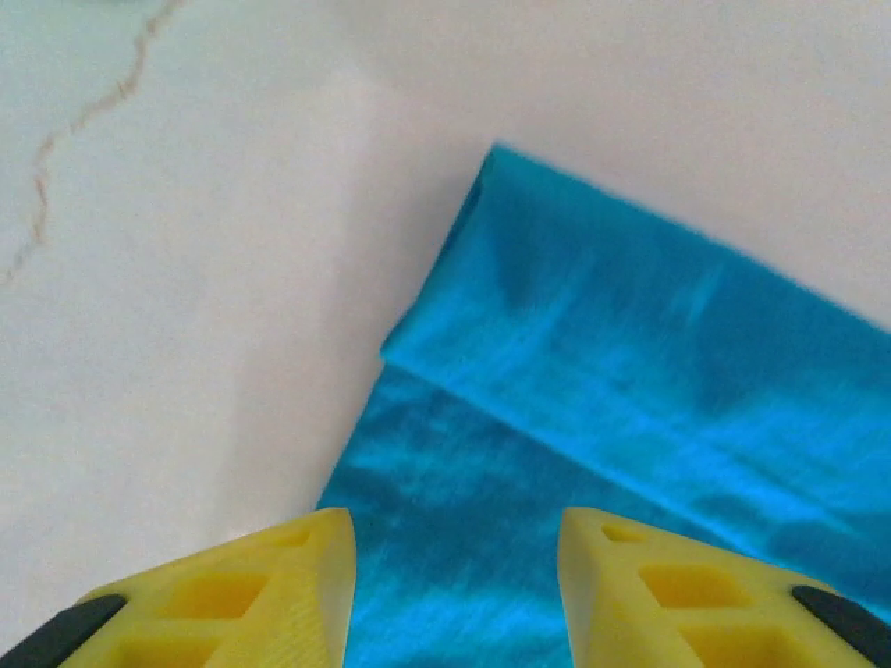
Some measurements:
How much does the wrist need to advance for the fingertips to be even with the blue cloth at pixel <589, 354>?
Approximately 1.1 inches.
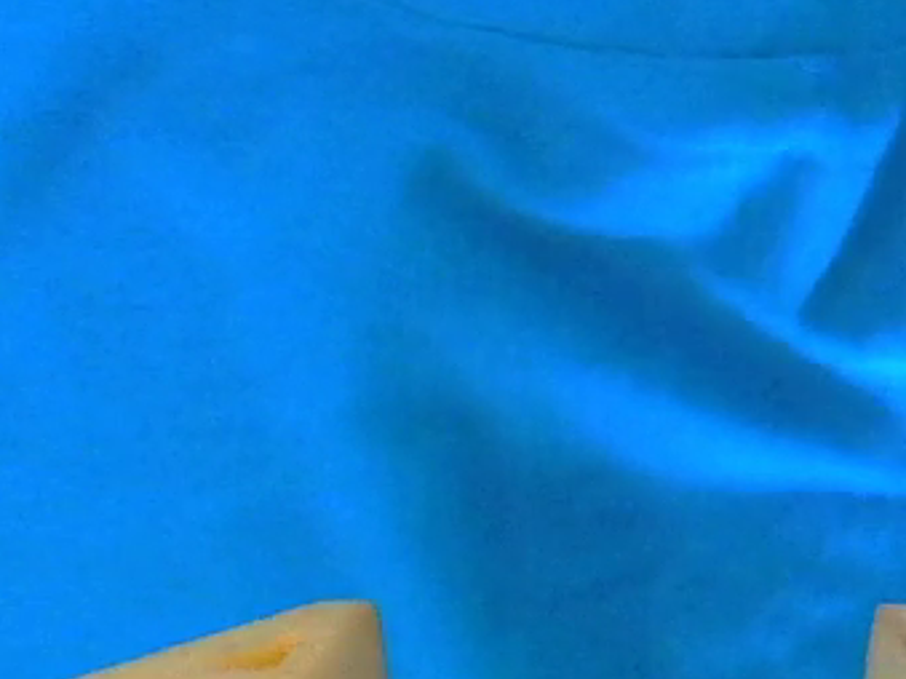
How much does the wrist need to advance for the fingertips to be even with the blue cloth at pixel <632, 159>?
Approximately 2.1 inches.
